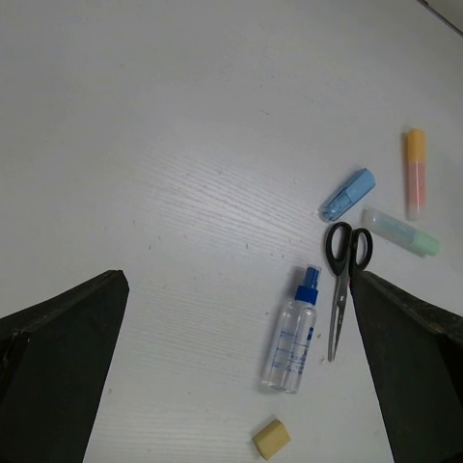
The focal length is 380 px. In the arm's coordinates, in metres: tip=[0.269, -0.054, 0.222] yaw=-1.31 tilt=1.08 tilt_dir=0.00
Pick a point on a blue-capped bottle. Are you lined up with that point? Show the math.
Blue-capped bottle: pixel (285, 361)
Where the gripper would land, going straight down: (146, 282)
Gap right in the picture ≈ 0.134 m
Gap up in the picture ≈ -0.078 m
Picture right, in the arm's axes = (cos(yaw), sin(yaw)) = (cos(-1.31), sin(-1.31)) = (0.258, -0.966)
Picture up, in the arm's axes = (-sin(yaw), cos(yaw)) = (0.966, 0.258)
Move = gap right × picture right + gap up × picture up = 0.134 × (0.258, -0.966) + (-0.078) × (0.966, 0.258) = (-0.041, -0.150) m
Target = tip + move = (0.269, -0.054) + (-0.041, -0.150) = (0.228, -0.204) m
Distance to move = √((-0.041)² + (-0.150)²) = 0.156 m
Lined up (within 0.02 m)? 0.156 ≥ 0.02, so no
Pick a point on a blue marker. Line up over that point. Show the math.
Blue marker: pixel (361, 183)
Where the gripper would land, going straight down: (146, 282)
Gap right in the picture ≈ 0.239 m
Gap up in the picture ≈ 0.113 m
Picture right, in the arm's axes = (cos(yaw), sin(yaw)) = (cos(-1.31), sin(-1.31)) = (0.258, -0.966)
Picture up, in the arm's axes = (-sin(yaw), cos(yaw)) = (0.966, 0.258)
Move = gap right × picture right + gap up × picture up = 0.239 × (0.258, -0.966) + 0.113 × (0.966, 0.258) = (0.171, -0.202) m
Target = tip + move = (0.269, -0.054) + (0.171, -0.202) = (0.440, -0.256) m
Distance to move = √(0.171² + (-0.202)²) = 0.265 m
Lined up before the move (within 0.02 m)? 0.265 ≥ 0.02, so no
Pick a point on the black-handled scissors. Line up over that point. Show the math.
Black-handled scissors: pixel (345, 259)
Where the gripper would land, going straight down: (146, 282)
Gap right in the picture ≈ 0.222 m
Gap up in the picture ≈ 0.025 m
Picture right, in the arm's axes = (cos(yaw), sin(yaw)) = (cos(-1.31), sin(-1.31)) = (0.258, -0.966)
Picture up, in the arm's axes = (-sin(yaw), cos(yaw)) = (0.966, 0.258)
Move = gap right × picture right + gap up × picture up = 0.222 × (0.258, -0.966) + 0.025 × (0.966, 0.258) = (0.081, -0.208) m
Target = tip + move = (0.269, -0.054) + (0.081, -0.208) = (0.350, -0.262) m
Distance to move = √(0.081² + (-0.208)²) = 0.223 m
Lined up before the move (within 0.02 m)? 0.223 ≥ 0.02, so no
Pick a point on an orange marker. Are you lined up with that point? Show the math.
Orange marker: pixel (417, 149)
Where the gripper would land, going straight down: (146, 282)
Gap right in the picture ≈ 0.331 m
Gap up in the picture ≈ 0.167 m
Picture right, in the arm's axes = (cos(yaw), sin(yaw)) = (cos(-1.31), sin(-1.31)) = (0.258, -0.966)
Picture up, in the arm's axes = (-sin(yaw), cos(yaw)) = (0.966, 0.258)
Move = gap right × picture right + gap up × picture up = 0.331 × (0.258, -0.966) + 0.167 × (0.966, 0.258) = (0.247, -0.277) m
Target = tip + move = (0.269, -0.054) + (0.247, -0.277) = (0.516, -0.331) m
Distance to move = √(0.247² + (-0.277)²) = 0.371 m
Lined up (within 0.02 m)? 0.371 ≥ 0.02, so no
